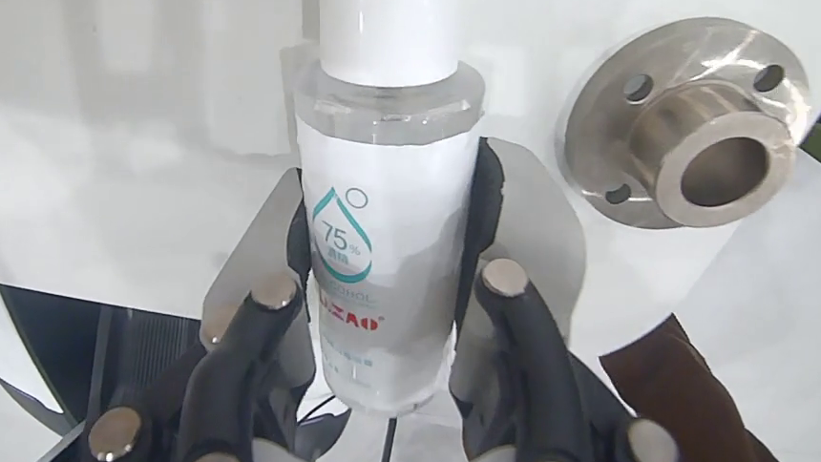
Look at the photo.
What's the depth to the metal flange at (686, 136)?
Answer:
It's 9.2 centimeters away.
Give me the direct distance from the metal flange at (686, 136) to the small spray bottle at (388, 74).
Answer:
It comes to 6.3 centimeters.
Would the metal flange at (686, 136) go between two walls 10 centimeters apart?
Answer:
Yes.
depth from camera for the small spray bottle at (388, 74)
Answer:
Close to 8.6 centimeters.
